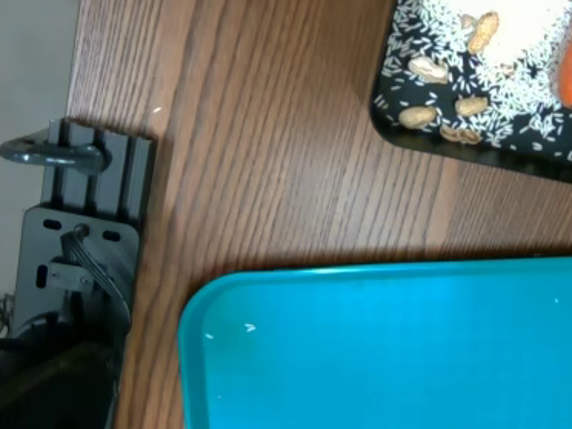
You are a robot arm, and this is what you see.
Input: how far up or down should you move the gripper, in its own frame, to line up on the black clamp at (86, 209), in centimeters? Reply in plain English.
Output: The up/down offset of the black clamp at (86, 209) from the tool axis, in the end effector's frame, is 7.0 cm down.
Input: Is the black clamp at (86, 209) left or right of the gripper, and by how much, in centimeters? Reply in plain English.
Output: The lateral offset of the black clamp at (86, 209) from the gripper fingertips is 16.1 cm left.
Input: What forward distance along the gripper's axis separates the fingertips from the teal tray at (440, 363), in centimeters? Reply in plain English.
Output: The remaining forward travel before the fingers are even with the teal tray at (440, 363) is 21.5 cm.
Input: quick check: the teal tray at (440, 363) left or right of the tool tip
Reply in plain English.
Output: Compared with the jaws, the teal tray at (440, 363) is off to the right.
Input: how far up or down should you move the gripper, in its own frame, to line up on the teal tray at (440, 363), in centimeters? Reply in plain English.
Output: The gripper's vertical error to the teal tray at (440, 363), expressed in its own frame, is 21.1 cm down.
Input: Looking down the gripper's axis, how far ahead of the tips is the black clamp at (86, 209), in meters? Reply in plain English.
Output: Measured along the approach axis, the fingertips are short of the black clamp at (86, 209) by 0.200 m.
